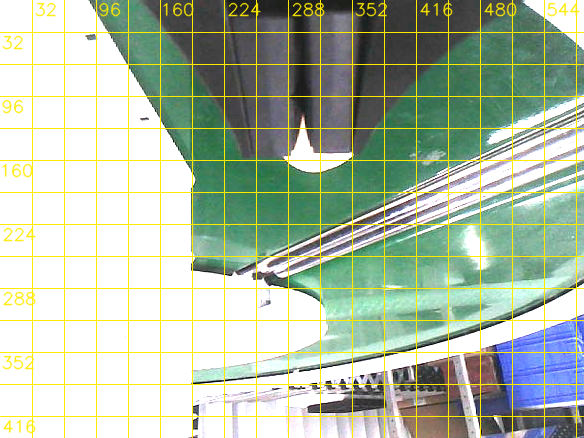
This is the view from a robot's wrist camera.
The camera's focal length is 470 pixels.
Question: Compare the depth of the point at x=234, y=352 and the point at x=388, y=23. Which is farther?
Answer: It would be the point at x=234, y=352.

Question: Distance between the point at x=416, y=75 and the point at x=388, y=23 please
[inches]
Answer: That's roughly 0.8 inches.

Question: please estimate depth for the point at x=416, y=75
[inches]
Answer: Estimated at 3.5 inches.

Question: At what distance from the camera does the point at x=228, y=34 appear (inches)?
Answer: Its depth is about 3.0 inches.

